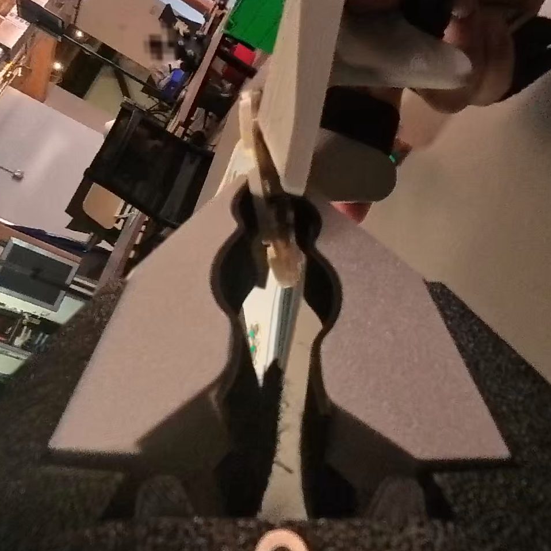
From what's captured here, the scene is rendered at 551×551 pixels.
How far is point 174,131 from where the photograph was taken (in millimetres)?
2782

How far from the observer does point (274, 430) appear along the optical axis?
0.883 ft

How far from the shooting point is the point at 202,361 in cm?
7.9

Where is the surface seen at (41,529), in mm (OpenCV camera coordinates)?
(-28, 30, 58)

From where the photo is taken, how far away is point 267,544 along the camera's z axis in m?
0.054

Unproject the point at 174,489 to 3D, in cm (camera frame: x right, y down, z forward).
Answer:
(-1.3, 2.7, 6.2)

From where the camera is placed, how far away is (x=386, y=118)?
191 millimetres

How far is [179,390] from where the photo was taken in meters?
0.074

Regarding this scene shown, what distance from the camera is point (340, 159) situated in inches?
7.44

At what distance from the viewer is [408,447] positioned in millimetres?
67

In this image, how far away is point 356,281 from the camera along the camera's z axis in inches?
3.77
